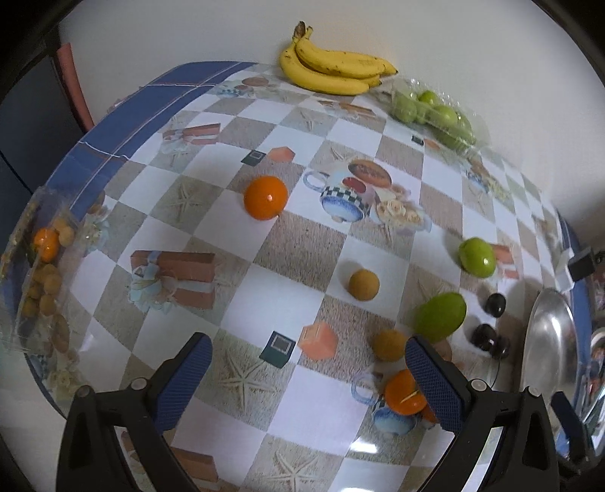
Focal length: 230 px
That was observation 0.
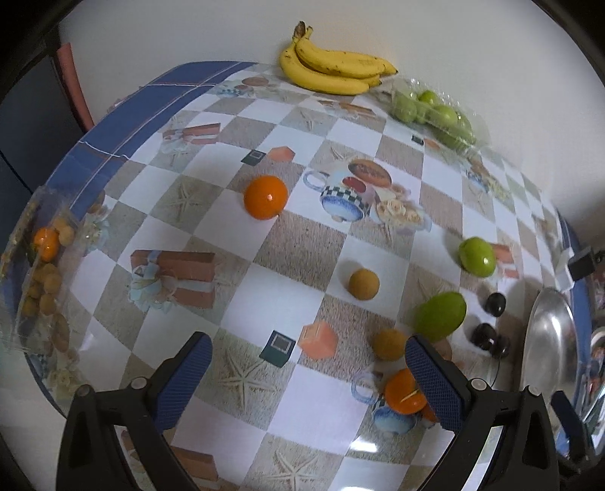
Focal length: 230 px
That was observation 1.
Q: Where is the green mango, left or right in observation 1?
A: right
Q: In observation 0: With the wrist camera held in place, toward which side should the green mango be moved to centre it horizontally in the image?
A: left
